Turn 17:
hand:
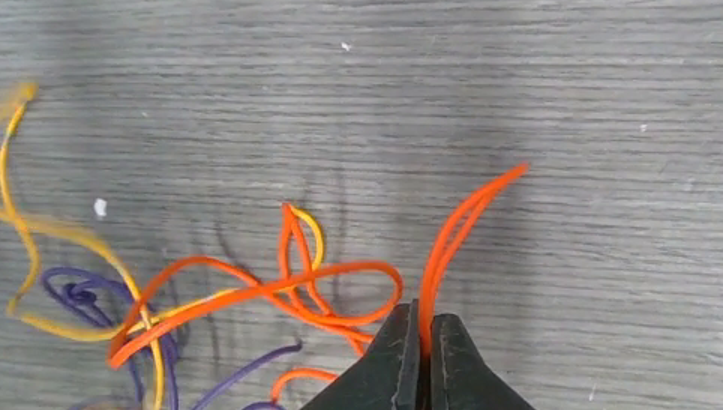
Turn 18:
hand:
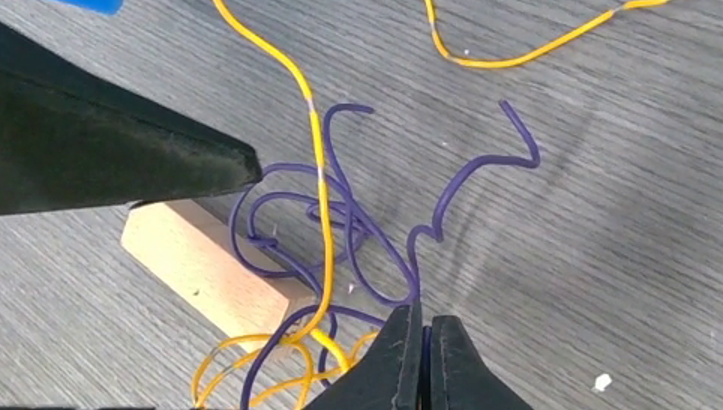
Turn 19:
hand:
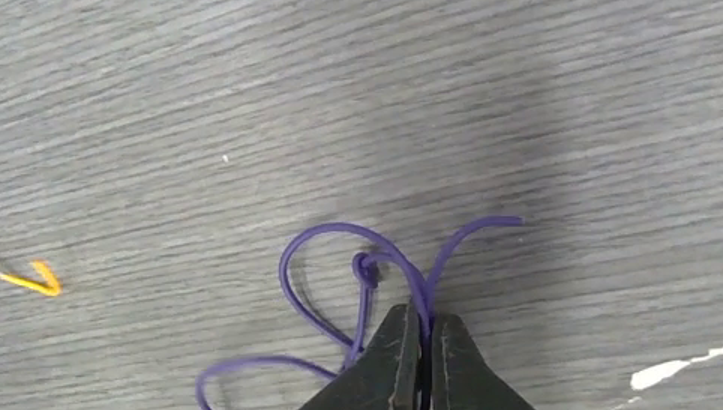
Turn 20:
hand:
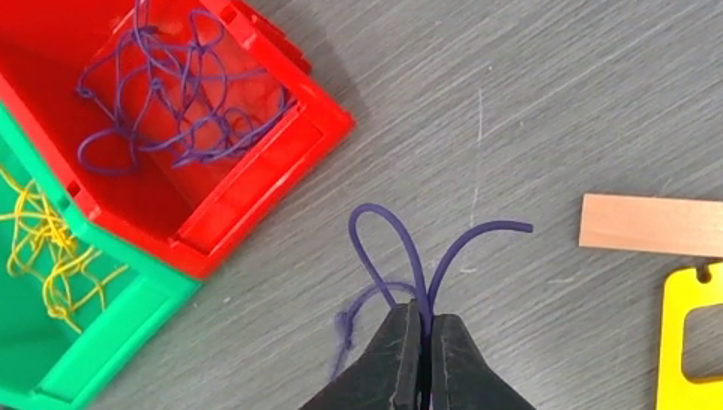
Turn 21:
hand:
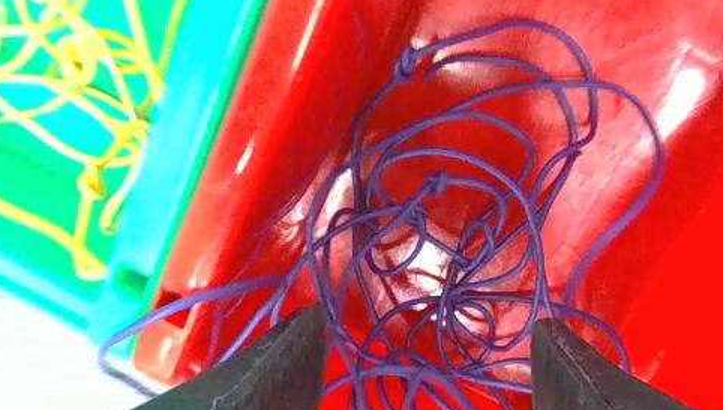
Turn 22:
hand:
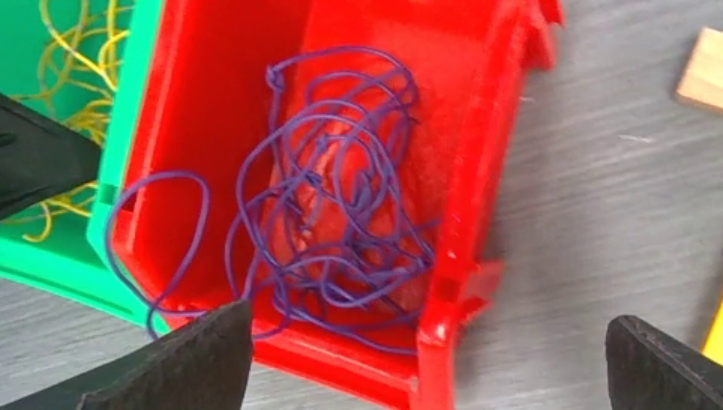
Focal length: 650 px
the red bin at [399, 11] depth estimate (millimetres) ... 278
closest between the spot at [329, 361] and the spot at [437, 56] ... spot at [329, 361]
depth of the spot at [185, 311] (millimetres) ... 250
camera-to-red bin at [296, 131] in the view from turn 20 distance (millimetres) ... 330
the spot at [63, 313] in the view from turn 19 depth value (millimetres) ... 186
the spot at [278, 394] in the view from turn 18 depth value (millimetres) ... 218
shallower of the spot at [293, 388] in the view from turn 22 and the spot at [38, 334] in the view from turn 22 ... spot at [293, 388] in the view from turn 22
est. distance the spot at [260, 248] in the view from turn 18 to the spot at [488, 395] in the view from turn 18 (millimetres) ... 141
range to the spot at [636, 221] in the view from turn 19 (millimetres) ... 129
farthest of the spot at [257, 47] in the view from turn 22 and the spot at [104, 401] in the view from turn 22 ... spot at [257, 47] in the view from turn 22
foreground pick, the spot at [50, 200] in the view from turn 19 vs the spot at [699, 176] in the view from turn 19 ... spot at [699, 176] in the view from turn 19
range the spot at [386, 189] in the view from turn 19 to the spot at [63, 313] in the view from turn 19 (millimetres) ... 101
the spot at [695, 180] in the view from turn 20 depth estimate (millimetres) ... 294
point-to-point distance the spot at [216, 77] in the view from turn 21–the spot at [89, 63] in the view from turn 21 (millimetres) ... 103
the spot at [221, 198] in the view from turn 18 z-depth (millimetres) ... 231
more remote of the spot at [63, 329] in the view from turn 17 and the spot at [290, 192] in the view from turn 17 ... spot at [63, 329] in the view from turn 17
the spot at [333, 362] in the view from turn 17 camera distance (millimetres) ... 174
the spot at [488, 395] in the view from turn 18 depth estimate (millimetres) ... 91
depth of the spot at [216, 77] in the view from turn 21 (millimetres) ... 116
